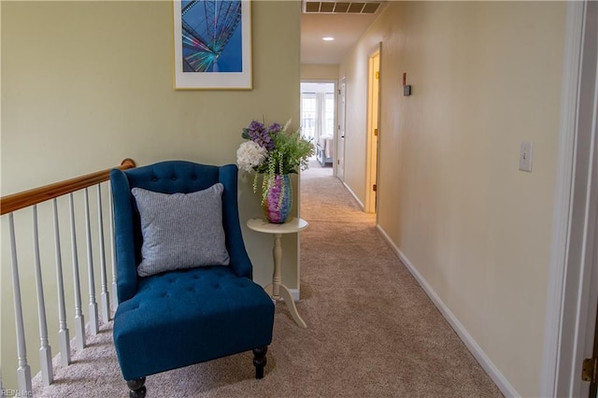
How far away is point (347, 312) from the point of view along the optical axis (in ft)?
9.77

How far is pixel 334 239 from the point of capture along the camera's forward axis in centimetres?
478

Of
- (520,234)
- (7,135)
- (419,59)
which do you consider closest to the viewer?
(520,234)

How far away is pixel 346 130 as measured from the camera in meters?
8.10

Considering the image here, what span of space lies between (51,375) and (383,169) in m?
3.60

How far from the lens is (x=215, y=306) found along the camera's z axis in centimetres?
197

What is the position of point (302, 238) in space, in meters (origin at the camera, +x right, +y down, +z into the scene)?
(0.03, 0.41, 4.83)

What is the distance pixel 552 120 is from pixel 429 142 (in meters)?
1.53

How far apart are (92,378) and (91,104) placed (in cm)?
163

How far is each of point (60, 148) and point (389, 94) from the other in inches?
117

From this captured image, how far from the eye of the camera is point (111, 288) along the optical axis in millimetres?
3027

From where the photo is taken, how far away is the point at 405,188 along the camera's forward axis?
398 cm

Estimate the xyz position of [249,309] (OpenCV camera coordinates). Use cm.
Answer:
(-21, 48, 202)

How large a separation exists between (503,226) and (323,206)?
4.54 metres

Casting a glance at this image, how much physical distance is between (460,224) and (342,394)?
1181 millimetres

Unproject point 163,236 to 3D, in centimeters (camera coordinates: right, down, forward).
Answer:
(-67, 19, 231)

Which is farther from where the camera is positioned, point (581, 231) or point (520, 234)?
point (520, 234)

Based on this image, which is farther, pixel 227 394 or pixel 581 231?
pixel 227 394

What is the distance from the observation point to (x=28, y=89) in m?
2.88

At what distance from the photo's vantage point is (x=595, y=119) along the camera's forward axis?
158cm

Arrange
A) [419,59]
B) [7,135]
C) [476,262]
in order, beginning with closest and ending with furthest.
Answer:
[476,262] → [7,135] → [419,59]

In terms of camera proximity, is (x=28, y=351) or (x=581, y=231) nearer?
(x=581, y=231)

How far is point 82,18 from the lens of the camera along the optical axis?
281cm
